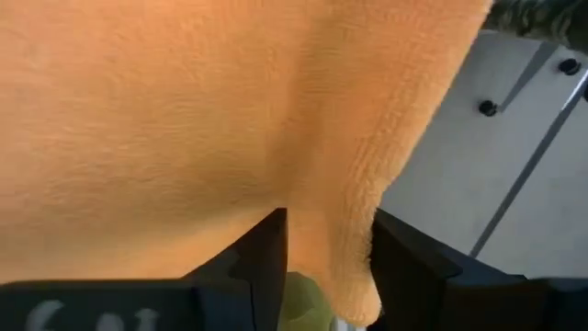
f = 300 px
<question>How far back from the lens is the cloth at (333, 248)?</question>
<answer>It's roughly 4.2 inches from the lens.</answer>
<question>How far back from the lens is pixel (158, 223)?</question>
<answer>It's roughly 5.3 inches from the lens.</answer>
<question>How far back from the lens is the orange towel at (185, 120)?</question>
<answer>It's roughly 4.6 inches from the lens.</answer>
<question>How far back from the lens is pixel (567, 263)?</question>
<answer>It's roughly 75.9 inches from the lens.</answer>
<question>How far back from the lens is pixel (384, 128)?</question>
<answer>It's roughly 3.6 inches from the lens.</answer>
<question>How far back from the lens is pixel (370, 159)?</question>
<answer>It's roughly 3.7 inches from the lens.</answer>
